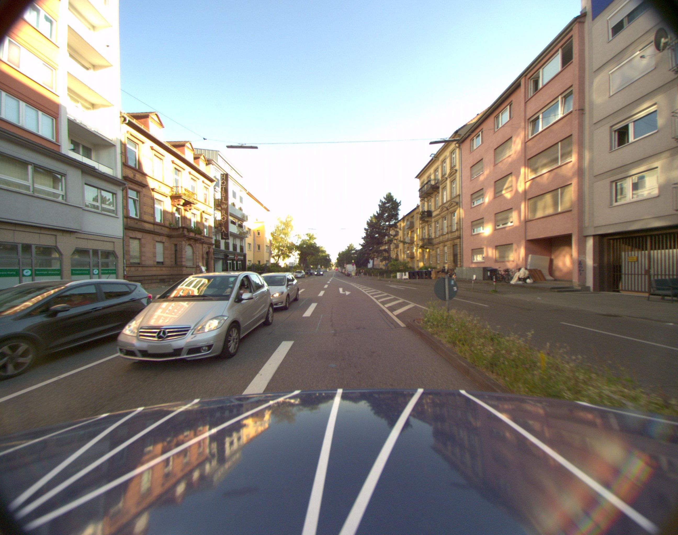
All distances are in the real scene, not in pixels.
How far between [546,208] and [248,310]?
64.0 ft

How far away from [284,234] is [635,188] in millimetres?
45096

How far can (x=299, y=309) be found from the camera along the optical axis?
10.2 metres

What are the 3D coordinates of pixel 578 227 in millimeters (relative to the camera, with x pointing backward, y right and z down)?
(-13532, 13526, -2413)

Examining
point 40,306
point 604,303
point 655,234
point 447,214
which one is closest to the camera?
point 40,306

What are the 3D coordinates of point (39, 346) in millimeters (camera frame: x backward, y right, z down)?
(-4085, -5155, 1307)

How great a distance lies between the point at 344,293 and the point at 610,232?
47.5 feet

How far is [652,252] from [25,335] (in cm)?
2391

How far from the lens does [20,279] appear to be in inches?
466

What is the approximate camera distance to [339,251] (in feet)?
255

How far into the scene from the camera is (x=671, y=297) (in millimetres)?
9244

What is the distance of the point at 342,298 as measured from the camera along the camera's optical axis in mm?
13151

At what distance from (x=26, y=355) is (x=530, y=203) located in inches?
935

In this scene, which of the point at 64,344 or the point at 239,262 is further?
the point at 239,262

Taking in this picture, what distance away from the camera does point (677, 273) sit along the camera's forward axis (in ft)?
39.1

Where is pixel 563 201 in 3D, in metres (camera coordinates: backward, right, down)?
(-14.55, 13.62, -4.19)

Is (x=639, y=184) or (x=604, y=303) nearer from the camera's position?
(x=604, y=303)

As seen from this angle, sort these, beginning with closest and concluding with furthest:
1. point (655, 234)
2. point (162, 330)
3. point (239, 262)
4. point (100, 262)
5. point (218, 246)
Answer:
1. point (162, 330)
2. point (655, 234)
3. point (100, 262)
4. point (218, 246)
5. point (239, 262)

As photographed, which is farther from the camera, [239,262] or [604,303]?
[239,262]

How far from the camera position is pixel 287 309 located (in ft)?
31.2

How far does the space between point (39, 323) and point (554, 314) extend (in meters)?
13.9

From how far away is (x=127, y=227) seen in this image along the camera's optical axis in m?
17.7

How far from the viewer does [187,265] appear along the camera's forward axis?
78.1 ft
